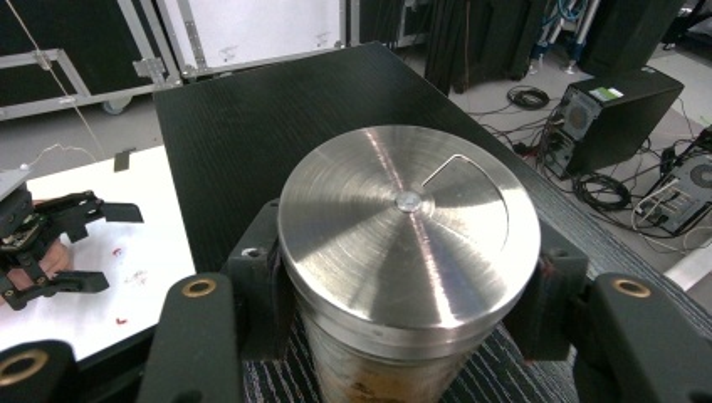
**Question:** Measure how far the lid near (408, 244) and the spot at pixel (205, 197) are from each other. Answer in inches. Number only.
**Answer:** 6.7

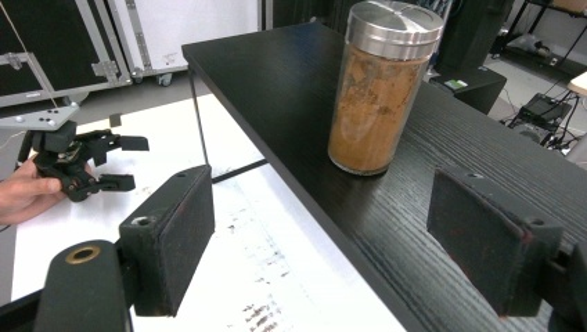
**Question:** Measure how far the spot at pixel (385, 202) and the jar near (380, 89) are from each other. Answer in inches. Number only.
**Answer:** 2.9

